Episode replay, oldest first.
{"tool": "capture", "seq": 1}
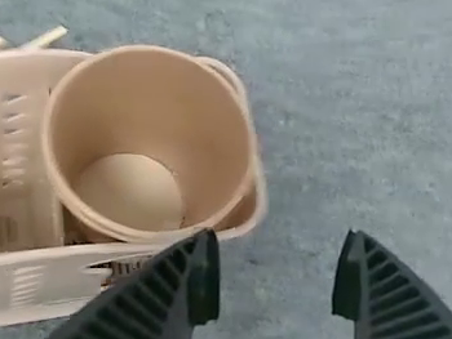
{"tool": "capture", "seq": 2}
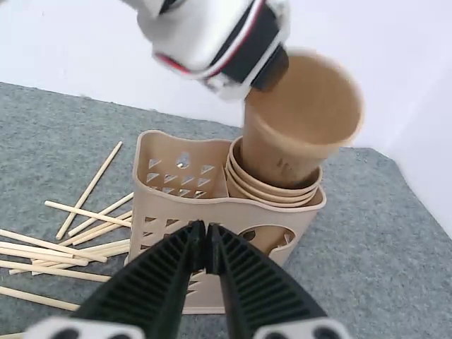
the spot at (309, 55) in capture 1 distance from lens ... 466 millimeters.
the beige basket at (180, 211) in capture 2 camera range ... 214 millimeters.
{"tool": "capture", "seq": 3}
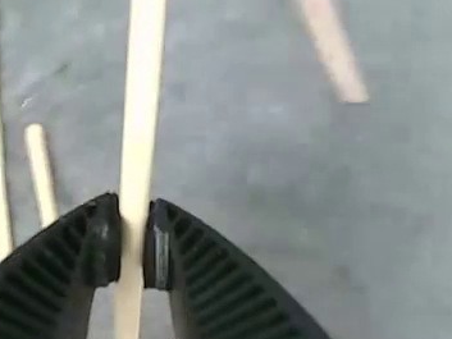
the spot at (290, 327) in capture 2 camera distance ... 75 millimeters.
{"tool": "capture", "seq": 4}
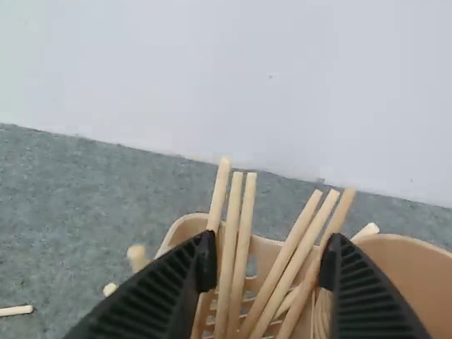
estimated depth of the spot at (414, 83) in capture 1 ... 496 millimeters.
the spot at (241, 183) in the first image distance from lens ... 204 millimeters.
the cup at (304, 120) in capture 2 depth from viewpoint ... 235 millimeters.
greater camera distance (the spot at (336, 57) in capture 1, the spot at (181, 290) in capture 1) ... The spot at (336, 57) in capture 1.
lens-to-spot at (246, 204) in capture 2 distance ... 219 millimeters.
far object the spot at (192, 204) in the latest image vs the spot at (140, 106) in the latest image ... The spot at (140, 106) in the latest image.
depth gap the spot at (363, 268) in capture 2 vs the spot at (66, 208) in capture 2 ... 70 millimeters.
